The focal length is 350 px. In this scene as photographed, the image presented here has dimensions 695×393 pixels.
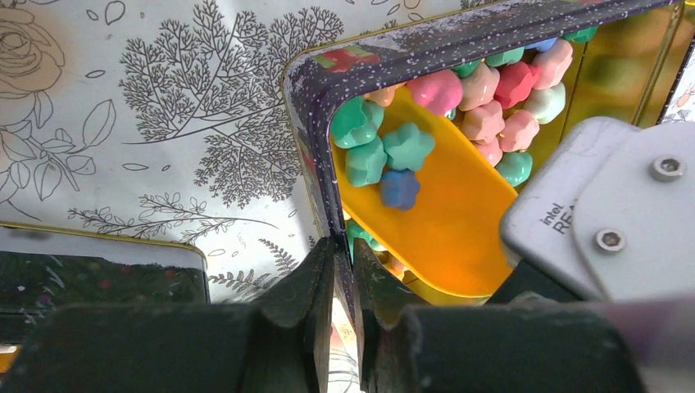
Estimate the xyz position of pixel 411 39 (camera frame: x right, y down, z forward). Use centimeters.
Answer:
(2.3, -5.9, 12.9)

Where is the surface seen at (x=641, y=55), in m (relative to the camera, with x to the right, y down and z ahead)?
(0.139, -0.069, 0.165)

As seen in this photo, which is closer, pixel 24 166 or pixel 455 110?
pixel 24 166

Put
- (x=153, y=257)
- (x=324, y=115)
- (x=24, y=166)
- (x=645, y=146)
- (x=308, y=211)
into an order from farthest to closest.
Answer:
1. (x=308, y=211)
2. (x=153, y=257)
3. (x=24, y=166)
4. (x=324, y=115)
5. (x=645, y=146)

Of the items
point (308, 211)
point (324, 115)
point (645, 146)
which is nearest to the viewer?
point (645, 146)

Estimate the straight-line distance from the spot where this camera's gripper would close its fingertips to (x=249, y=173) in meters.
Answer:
0.06

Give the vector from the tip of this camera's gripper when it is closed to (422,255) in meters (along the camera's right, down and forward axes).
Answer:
(0.037, 0.007, 0.018)

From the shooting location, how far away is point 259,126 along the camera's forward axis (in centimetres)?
15.4

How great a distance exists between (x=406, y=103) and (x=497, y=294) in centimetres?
10.2

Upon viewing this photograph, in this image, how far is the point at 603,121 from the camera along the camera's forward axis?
0.08 metres

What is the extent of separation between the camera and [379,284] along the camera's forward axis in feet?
0.30

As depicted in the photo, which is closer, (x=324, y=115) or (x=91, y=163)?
(x=324, y=115)

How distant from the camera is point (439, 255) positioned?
0.555 feet

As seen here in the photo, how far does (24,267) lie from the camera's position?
125mm

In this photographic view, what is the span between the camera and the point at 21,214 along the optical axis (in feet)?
0.45

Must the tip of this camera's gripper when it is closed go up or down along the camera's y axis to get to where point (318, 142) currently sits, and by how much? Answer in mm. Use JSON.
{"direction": "up", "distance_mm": 37}

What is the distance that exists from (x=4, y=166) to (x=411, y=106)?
160mm

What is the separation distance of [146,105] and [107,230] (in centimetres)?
6.1

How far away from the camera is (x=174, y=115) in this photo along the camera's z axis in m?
0.14

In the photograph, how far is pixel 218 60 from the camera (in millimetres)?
134

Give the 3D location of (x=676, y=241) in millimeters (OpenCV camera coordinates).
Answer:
(63, 8, 67)

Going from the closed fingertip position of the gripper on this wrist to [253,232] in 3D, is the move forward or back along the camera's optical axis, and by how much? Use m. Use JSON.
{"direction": "forward", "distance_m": 0.035}

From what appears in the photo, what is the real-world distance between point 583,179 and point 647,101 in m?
0.14

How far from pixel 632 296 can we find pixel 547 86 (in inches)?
5.60

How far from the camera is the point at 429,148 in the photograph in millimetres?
161

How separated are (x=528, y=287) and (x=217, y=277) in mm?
159
